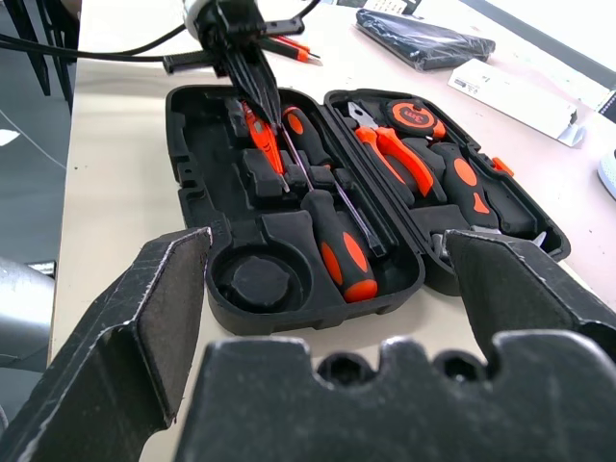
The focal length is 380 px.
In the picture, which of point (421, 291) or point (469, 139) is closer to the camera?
point (421, 291)

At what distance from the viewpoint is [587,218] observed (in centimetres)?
38.8

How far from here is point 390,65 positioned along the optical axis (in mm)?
576

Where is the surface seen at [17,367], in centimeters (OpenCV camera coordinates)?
(-29.4, 14.1, 38.5)

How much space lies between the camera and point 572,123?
1.834 feet

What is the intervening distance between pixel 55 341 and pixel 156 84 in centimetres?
27.9

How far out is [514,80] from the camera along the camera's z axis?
580 millimetres

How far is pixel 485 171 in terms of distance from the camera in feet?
1.146

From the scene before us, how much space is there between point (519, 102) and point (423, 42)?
0.174 m

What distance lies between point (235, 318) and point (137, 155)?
0.172 meters

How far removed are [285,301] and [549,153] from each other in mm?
436

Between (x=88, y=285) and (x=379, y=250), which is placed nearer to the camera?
(x=88, y=285)

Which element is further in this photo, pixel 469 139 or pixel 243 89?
pixel 469 139

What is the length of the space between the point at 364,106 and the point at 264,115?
0.133 metres

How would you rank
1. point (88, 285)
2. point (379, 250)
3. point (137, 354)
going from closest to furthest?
point (137, 354), point (88, 285), point (379, 250)

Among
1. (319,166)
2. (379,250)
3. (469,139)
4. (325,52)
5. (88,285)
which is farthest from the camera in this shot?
(325,52)

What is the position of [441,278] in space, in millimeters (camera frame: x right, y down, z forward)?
(94, 33, 259)

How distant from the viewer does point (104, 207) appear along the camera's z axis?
0.254 metres

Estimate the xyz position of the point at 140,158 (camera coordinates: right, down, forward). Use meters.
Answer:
(-0.128, -0.056, 0.295)

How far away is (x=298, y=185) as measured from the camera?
290mm

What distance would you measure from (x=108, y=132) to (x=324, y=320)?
0.237m

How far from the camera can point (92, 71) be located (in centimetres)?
36.9

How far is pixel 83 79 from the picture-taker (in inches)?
14.01
